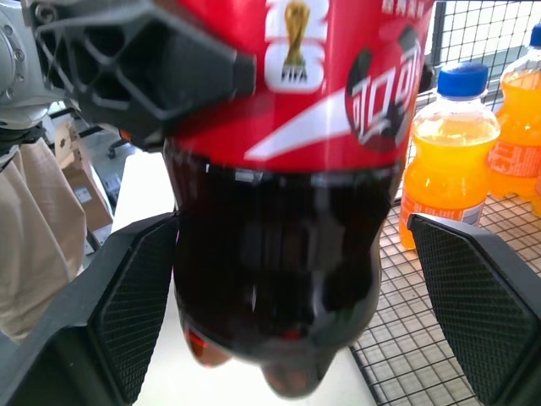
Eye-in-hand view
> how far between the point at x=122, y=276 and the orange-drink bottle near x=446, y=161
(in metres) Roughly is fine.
0.24
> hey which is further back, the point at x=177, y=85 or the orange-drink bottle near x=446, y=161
orange-drink bottle near x=446, y=161
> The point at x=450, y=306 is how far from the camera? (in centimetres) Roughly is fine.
8
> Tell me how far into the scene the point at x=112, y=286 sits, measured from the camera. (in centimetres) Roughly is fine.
6
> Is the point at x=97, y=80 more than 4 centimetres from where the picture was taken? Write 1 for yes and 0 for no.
1
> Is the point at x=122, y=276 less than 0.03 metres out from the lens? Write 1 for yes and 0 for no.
0
